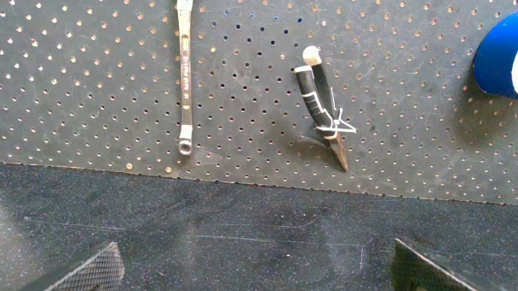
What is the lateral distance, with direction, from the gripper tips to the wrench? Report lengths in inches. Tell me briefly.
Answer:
3.4 inches left to line up with the wrench.
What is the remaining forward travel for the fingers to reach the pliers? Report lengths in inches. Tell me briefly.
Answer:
It's 8.5 inches.
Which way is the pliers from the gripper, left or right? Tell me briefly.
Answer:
For the pliers, it's right.
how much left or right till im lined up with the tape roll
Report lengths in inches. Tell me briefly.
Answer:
About 9.6 inches right.
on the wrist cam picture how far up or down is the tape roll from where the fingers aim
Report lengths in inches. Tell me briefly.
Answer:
Go 1.5 inches up.
